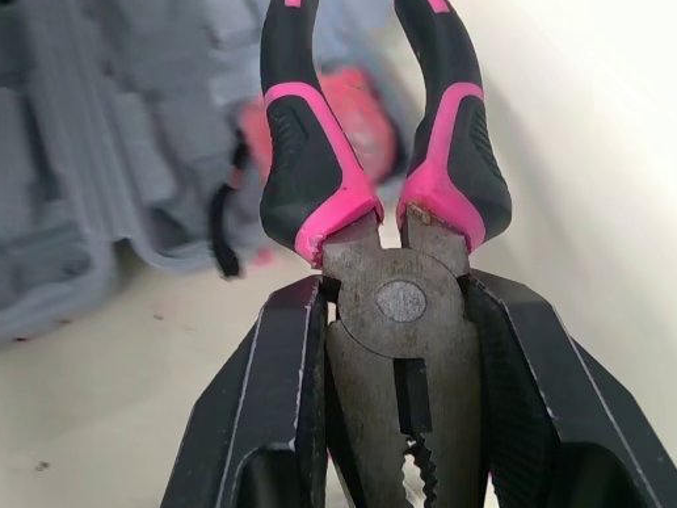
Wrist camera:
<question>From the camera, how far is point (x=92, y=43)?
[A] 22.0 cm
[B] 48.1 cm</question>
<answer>[A]</answer>
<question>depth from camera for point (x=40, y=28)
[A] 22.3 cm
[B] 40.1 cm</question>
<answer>[A]</answer>
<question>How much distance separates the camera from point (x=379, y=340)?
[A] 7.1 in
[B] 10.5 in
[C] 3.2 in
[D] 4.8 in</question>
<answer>[C]</answer>
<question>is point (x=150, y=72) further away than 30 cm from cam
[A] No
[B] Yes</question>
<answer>[A]</answer>
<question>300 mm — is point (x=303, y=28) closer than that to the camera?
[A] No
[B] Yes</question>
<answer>[B]</answer>
